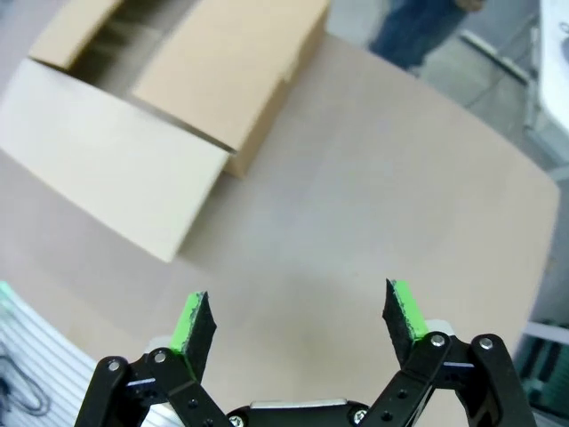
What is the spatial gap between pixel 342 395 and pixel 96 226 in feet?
1.345

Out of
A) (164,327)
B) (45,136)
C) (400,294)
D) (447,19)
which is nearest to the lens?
(400,294)

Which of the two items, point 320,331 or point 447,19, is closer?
point 320,331

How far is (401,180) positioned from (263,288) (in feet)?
0.766

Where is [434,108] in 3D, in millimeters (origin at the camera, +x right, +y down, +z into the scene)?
(226, -169, 437)

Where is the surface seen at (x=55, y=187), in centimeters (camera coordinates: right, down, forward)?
(-25.8, -3.7, 30.1)

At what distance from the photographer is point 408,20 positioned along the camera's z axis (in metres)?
0.888

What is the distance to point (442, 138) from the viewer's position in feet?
1.416

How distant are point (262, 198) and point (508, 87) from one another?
173.9 centimetres

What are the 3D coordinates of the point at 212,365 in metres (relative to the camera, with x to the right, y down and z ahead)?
(-0.096, 0.189, 0.390)

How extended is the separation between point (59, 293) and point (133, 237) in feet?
0.762

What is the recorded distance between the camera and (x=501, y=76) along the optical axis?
136.7 centimetres

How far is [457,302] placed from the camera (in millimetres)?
403

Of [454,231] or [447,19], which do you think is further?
[447,19]

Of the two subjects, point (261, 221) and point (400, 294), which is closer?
point (400, 294)

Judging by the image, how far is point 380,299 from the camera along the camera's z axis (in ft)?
1.322

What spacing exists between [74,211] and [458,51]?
178.9 cm

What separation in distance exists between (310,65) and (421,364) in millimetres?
441

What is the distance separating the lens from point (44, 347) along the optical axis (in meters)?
0.510

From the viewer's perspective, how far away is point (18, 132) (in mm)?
299

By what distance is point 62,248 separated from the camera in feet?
1.310

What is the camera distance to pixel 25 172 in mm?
407

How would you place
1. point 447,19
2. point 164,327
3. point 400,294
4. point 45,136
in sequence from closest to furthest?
point 400,294 < point 45,136 < point 164,327 < point 447,19
